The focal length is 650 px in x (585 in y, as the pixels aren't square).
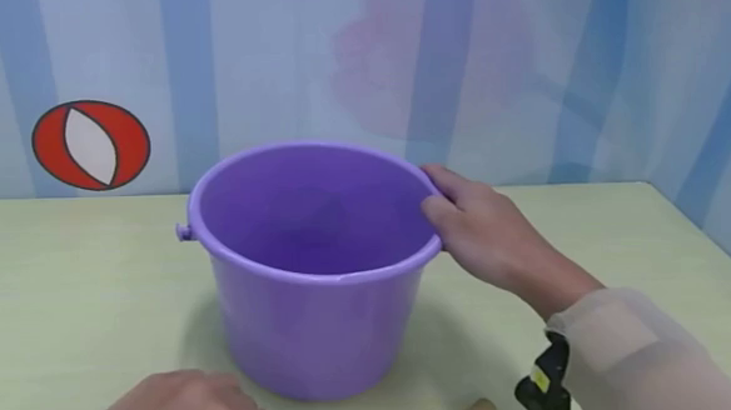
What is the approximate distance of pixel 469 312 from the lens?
0.692 meters

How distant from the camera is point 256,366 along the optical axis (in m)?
0.557

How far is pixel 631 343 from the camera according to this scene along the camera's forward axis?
408 mm

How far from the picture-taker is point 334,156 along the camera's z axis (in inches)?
23.64

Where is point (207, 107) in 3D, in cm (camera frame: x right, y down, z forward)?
(-18.3, -12.4, 73.2)

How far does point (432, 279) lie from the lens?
0.759 metres

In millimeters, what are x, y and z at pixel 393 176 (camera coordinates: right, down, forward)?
(24, -30, 608)

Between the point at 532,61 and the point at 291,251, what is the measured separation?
0.378m

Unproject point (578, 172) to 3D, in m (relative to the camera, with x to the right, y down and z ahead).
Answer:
(0.272, -0.051, 0.914)

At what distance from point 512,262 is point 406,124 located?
376 mm

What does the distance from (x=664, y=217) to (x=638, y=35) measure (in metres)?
0.233

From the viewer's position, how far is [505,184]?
887mm

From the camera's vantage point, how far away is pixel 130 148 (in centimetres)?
74.7

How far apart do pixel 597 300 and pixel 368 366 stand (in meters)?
0.215

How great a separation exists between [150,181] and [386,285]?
1.305ft

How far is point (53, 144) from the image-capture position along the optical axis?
28.48 inches

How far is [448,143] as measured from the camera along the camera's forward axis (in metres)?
0.829
